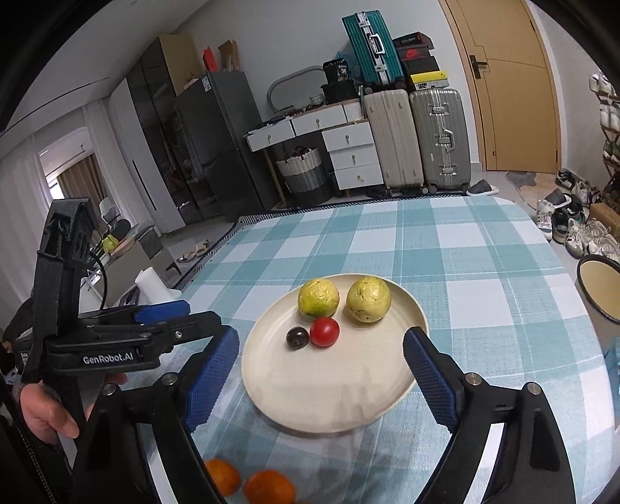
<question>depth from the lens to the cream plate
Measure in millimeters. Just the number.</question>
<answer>209</answer>
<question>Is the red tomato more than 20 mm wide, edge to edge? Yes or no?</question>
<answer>yes</answer>
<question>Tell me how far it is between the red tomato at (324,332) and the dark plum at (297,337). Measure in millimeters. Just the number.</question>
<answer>32</answer>
